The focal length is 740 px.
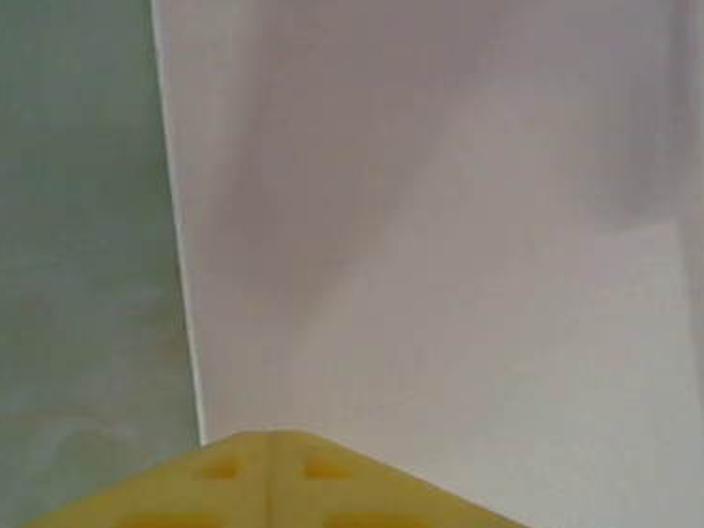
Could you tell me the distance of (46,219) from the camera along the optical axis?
0.09 meters

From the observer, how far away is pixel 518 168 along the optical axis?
126 mm

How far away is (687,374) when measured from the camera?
15.2 cm

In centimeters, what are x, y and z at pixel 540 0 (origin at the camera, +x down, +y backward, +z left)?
(-4.4, -12.6, -3.2)

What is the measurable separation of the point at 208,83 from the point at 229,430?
0.158ft

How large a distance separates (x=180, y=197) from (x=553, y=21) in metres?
0.07

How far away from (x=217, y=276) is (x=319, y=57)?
0.114ft

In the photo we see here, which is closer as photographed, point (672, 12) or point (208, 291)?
point (208, 291)

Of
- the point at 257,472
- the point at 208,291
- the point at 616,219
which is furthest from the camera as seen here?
the point at 616,219

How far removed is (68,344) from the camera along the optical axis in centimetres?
9.3

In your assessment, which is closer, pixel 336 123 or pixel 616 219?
pixel 336 123

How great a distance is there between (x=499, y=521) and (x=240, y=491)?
25 millimetres

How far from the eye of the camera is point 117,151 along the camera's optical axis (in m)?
0.09

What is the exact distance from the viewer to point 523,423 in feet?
0.43

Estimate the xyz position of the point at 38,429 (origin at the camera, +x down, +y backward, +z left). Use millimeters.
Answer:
(21, -92, 40)

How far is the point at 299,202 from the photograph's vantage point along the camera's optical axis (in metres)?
0.11

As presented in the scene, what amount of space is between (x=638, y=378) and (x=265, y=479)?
0.09 m

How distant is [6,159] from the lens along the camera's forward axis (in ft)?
0.28

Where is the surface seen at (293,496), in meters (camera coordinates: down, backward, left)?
(0.023, -0.076, 0.006)

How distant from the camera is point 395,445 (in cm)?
11.8

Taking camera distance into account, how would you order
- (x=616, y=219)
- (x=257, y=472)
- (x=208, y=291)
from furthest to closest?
(x=616, y=219)
(x=208, y=291)
(x=257, y=472)

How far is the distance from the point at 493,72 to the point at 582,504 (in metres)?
0.08

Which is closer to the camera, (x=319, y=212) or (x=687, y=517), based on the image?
(x=319, y=212)
